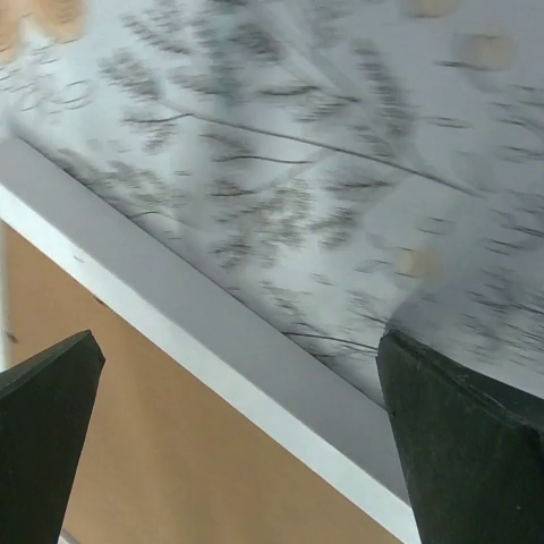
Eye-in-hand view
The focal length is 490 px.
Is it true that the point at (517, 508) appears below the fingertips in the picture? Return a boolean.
true
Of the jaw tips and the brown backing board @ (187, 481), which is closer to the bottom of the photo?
the brown backing board @ (187, 481)
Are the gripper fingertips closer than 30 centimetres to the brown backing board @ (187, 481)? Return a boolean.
true
